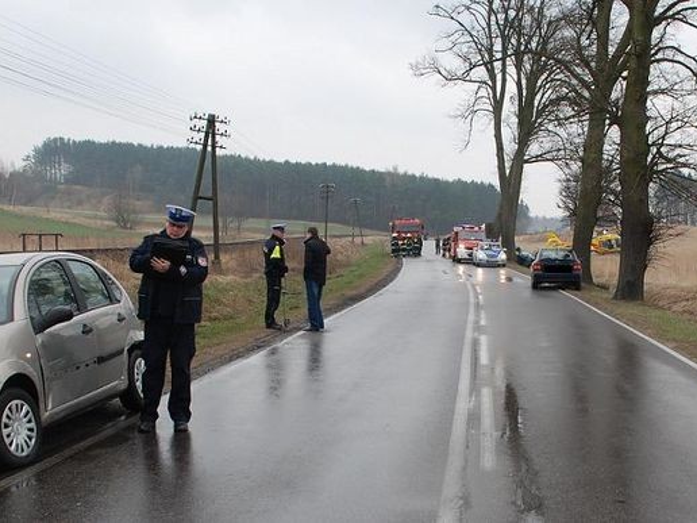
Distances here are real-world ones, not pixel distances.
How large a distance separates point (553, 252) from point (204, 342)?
1813 cm

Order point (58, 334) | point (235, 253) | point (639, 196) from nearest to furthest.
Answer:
point (58, 334)
point (639, 196)
point (235, 253)

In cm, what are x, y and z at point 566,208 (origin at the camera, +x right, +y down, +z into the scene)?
(1117, -270, 3855)

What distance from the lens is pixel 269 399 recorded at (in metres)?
8.25

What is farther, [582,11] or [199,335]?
[582,11]

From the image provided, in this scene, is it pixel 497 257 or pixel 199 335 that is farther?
pixel 497 257

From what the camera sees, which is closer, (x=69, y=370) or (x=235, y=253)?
(x=69, y=370)

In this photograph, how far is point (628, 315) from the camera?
18.4 metres

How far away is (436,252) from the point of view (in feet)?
239

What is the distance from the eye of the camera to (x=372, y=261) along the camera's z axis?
156ft

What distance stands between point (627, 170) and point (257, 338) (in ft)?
47.2

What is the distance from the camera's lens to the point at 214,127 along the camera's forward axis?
35.9m

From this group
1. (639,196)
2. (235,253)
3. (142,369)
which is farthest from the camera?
(235,253)

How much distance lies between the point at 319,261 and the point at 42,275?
7.94 metres

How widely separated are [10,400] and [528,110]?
135 ft

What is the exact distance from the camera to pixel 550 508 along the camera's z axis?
487 cm

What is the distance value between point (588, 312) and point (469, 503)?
1501 cm

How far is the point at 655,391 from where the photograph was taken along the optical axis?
8940 mm

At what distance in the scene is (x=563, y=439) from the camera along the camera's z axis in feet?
21.6

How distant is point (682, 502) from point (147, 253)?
4.57 meters

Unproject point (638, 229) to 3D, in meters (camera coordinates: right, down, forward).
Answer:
(8.81, -0.99, 22.91)

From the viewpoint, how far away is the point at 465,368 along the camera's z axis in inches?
406

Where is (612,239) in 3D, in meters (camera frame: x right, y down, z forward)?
(24.91, -2.04, 71.04)
